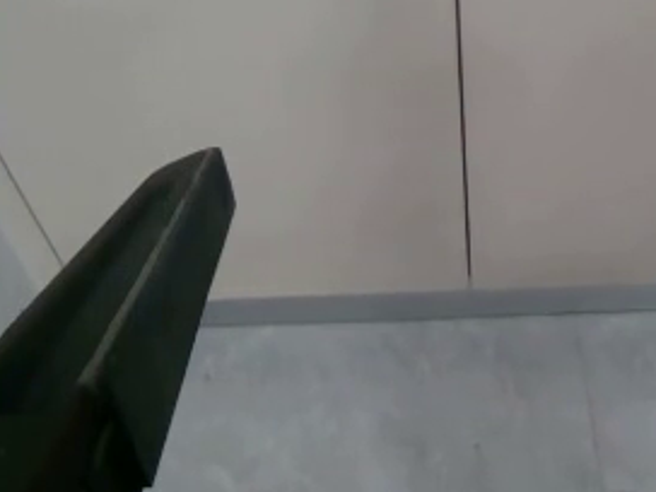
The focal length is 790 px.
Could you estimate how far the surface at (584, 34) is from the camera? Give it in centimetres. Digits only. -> 59.6
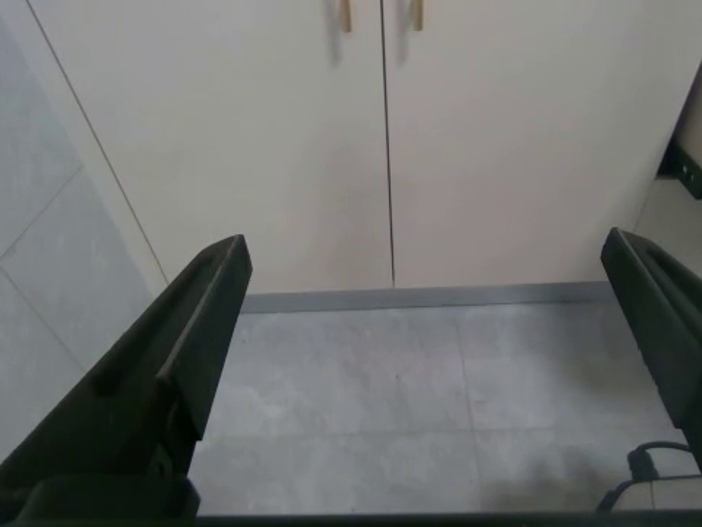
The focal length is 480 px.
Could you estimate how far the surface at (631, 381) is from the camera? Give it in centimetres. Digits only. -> 83.5
